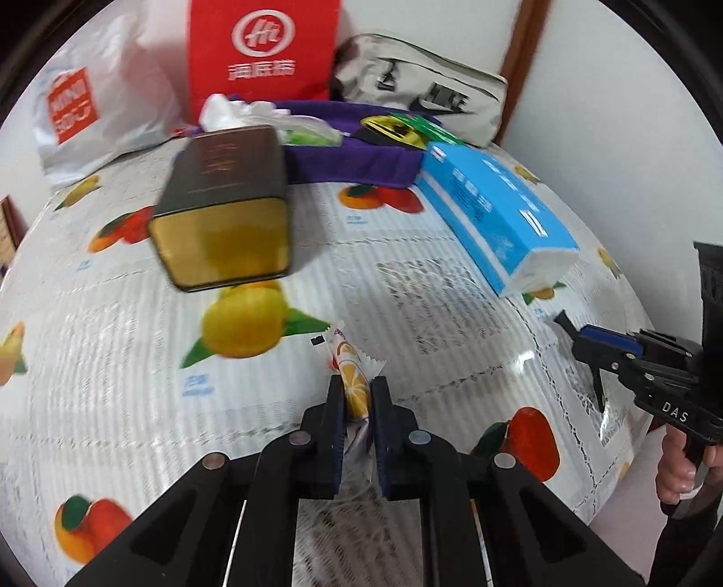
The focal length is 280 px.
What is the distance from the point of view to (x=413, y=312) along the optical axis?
174mm

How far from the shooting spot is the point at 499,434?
0.14 metres

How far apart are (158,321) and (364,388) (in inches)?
5.17

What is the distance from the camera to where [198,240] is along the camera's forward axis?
12.8 cm

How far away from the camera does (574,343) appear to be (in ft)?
0.51

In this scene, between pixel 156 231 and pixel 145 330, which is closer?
pixel 156 231

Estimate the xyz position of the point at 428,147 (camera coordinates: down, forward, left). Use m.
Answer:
(-0.164, 0.233, -0.071)

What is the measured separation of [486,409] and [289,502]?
0.430 ft

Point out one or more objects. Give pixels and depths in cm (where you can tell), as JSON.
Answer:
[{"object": "orange-slice-print packet", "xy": [353, 379], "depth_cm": 11.2}, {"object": "fruit-print table", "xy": [452, 289], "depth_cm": 19.4}, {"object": "fruit-patterned bench", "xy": [113, 342]}, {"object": "blue tissue pack", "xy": [492, 211], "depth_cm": 18.1}]

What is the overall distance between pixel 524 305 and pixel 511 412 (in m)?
0.10

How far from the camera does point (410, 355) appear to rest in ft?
0.51

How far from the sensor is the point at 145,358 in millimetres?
124

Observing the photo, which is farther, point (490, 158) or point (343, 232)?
point (490, 158)

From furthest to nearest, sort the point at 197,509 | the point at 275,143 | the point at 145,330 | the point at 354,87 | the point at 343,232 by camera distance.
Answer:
the point at 354,87
the point at 343,232
the point at 275,143
the point at 145,330
the point at 197,509

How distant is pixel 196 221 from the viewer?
0.12m

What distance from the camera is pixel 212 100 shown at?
192 mm

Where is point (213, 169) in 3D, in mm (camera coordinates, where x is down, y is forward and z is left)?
(-85, 131, 84)

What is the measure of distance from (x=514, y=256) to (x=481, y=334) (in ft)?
0.20
